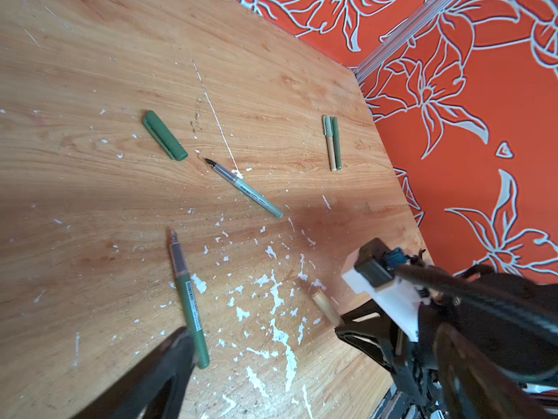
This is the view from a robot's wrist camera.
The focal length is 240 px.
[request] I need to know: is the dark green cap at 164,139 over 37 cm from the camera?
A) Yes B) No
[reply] B
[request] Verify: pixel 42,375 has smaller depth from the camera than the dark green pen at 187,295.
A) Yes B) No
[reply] A
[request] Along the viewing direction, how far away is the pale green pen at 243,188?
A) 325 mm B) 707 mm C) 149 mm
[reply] A
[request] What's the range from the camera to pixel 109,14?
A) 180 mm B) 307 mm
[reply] B
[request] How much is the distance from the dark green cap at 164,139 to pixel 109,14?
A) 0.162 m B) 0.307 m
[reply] A
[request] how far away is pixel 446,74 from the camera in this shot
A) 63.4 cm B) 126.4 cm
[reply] A
